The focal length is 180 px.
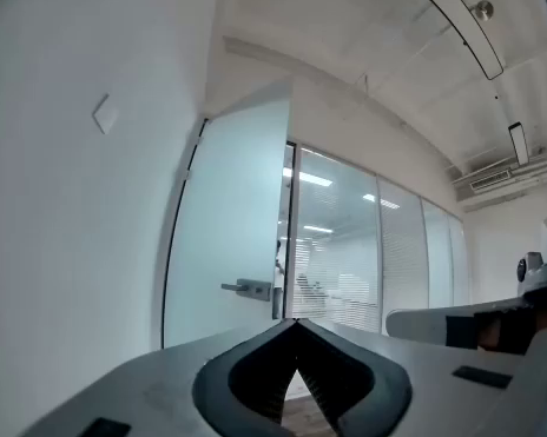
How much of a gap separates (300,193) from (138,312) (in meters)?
1.481

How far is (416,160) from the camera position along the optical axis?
250.6 centimetres

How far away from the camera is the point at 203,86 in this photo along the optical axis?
48.45 inches

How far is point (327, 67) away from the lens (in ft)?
5.583

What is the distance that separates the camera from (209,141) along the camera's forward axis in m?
1.296

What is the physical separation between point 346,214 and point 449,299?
288.2 centimetres

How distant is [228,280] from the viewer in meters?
0.769

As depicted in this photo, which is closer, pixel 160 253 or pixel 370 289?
pixel 160 253

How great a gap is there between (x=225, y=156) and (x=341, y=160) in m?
1.340

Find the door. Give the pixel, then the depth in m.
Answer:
[223,237], 0.870 m

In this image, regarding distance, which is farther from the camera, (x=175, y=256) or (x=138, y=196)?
(x=175, y=256)

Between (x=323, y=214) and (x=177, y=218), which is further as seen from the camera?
(x=323, y=214)

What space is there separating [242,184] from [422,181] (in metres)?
3.109

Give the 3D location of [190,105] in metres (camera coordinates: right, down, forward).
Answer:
(-0.599, -0.806, 1.121)

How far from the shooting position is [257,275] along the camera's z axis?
684 mm

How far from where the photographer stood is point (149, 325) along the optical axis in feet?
3.063

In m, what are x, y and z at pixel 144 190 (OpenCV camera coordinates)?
(-0.641, -0.147, 0.795)

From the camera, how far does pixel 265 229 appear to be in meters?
0.725
